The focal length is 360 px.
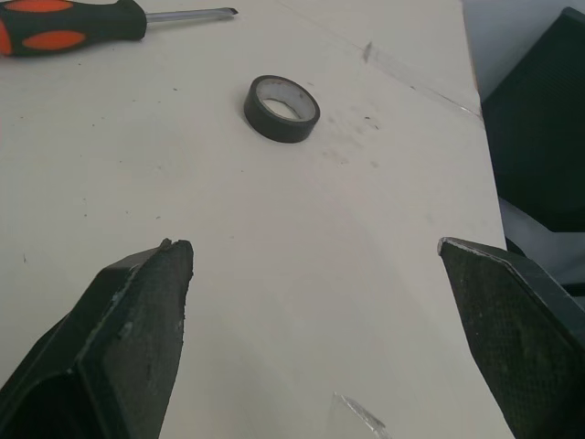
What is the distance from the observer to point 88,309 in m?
0.059

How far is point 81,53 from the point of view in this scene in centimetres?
21.7

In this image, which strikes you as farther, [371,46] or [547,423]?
[371,46]

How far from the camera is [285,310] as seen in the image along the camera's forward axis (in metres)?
0.166

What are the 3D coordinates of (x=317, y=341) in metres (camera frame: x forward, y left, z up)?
(0.163, -0.012, -0.055)

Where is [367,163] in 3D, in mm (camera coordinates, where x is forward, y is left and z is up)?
(272, -58, 43)

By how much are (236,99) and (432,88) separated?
26.2cm

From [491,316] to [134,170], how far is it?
0.170m

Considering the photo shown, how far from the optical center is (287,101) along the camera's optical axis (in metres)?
0.269

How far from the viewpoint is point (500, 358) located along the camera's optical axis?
0.072 m

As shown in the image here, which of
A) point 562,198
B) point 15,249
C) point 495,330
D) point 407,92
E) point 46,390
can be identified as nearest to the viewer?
point 46,390

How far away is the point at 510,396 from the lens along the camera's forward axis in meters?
0.069

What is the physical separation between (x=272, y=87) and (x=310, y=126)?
0.142ft

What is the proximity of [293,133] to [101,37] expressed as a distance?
0.133 metres

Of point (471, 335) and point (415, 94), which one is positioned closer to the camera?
point (471, 335)

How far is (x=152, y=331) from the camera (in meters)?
0.068

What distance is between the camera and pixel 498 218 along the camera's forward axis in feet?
0.989

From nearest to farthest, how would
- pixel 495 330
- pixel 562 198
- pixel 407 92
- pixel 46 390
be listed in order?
1. pixel 46 390
2. pixel 495 330
3. pixel 407 92
4. pixel 562 198

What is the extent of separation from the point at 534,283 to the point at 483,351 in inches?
0.90

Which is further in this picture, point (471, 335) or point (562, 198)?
point (562, 198)

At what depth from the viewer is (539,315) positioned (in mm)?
60

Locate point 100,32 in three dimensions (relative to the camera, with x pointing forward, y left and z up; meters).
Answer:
(0.216, 0.116, 0.114)

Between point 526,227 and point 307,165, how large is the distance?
0.873 meters
